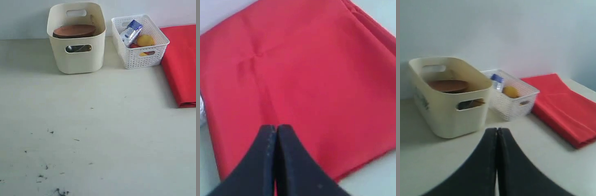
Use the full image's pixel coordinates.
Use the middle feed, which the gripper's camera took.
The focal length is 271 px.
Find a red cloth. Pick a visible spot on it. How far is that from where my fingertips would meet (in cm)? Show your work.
Where the fingertips would meet: pixel (278, 146), depth ≈ 12.0 cm
Red cloth: pixel (320, 69), depth ≈ 45.9 cm
Forward = object depth - fingertip depth = 45.9 - 12.0 = 33.9 cm
Right of the fingertips ≈ 7.5 cm
Down from the fingertips ≈ -3.5 cm
Total distance = √(forward² + right² + down²) = √(33.9² + 7.5² + (-3.5)²) = 34.9 cm
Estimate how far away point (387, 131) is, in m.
0.362
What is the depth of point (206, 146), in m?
0.450
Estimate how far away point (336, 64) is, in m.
0.454
